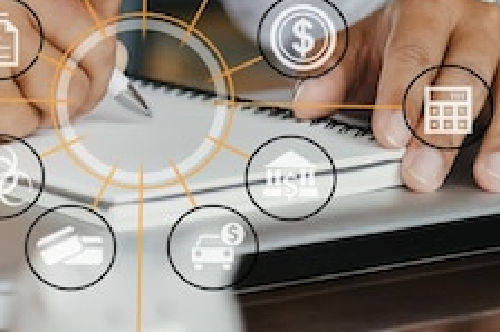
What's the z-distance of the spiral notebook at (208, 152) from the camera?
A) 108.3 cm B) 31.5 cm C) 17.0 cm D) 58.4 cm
A
